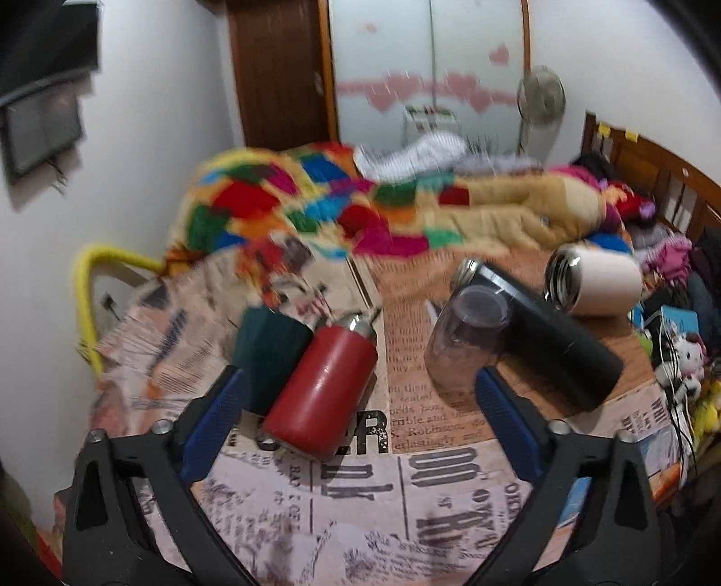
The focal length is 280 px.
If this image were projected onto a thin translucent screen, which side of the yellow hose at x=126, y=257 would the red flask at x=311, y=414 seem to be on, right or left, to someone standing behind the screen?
left
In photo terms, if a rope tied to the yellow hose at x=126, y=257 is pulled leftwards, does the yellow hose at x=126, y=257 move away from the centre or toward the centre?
away from the centre
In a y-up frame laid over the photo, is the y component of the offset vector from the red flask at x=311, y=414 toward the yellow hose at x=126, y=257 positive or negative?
positive
